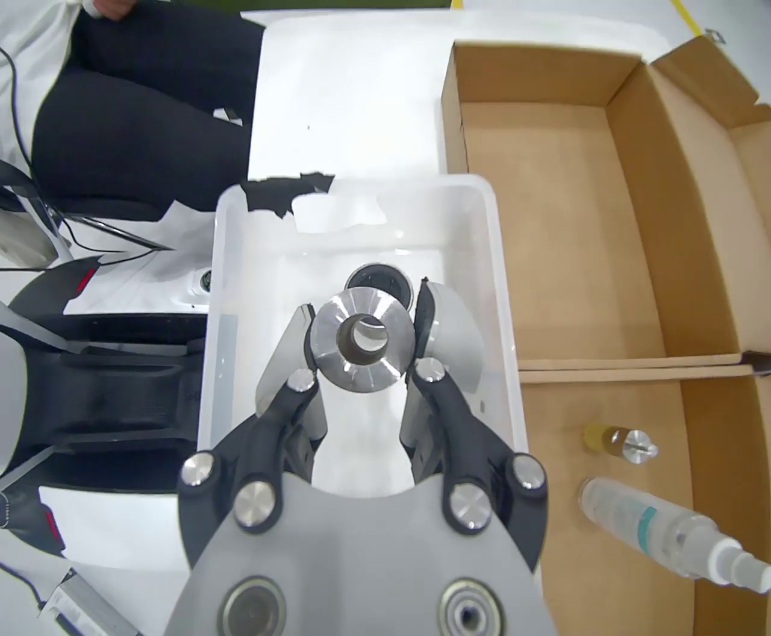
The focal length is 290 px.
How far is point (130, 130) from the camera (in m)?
0.389
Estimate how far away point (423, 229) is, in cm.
26.1
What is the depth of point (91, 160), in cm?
38.6
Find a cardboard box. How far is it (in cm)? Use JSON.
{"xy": [627, 175], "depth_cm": 30.0}
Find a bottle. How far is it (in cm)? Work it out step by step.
Location: (633, 444)
Endpoints: (584, 430), (657, 453)
Size in pixels = √((657 - 584)² + (453 - 430)²) = 77 px
Physical size ≈ 5.5 cm
Distance from the camera = focal length × physical size / size in pixels = 290 × 5.5 / 77 = 20.7 cm
